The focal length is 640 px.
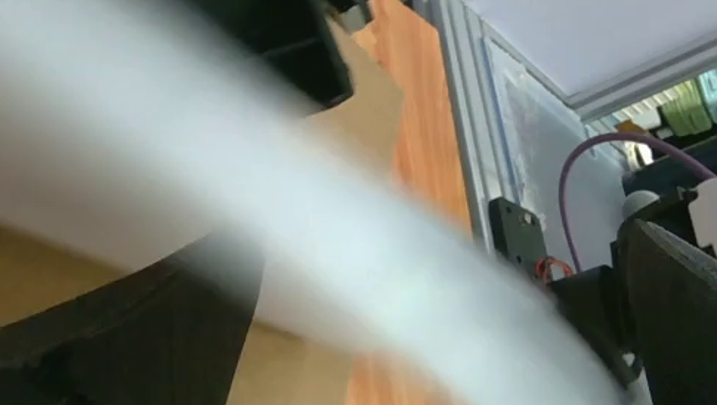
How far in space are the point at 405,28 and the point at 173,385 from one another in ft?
1.326

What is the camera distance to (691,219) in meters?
0.368

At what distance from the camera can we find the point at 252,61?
18.6 centimetres

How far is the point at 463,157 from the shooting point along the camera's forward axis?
482 mm

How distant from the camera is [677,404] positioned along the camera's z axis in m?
0.111

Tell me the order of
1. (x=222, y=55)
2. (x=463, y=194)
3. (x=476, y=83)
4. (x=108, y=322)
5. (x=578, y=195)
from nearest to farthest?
(x=108, y=322)
(x=222, y=55)
(x=463, y=194)
(x=476, y=83)
(x=578, y=195)

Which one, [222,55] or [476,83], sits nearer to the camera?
[222,55]

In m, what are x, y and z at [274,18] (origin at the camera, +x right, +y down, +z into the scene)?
(-0.023, -0.051, 0.179)

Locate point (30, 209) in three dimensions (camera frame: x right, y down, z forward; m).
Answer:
(-0.103, 0.001, 0.219)

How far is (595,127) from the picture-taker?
2.607ft

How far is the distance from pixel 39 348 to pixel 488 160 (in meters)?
0.456

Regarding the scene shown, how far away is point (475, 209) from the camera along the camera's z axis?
467mm

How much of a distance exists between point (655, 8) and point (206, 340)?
2.120 ft

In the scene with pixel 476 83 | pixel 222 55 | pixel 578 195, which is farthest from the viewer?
pixel 578 195

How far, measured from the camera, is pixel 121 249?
0.239m

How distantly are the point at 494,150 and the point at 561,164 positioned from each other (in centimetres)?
14.6

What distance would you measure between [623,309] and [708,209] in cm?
8.6

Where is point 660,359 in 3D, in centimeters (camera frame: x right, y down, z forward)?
(5.8, 3.1, 11.9)

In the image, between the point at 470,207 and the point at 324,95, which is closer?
the point at 324,95

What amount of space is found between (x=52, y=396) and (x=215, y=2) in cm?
12.1

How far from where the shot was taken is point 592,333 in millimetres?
411

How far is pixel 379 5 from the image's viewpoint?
0.454 meters
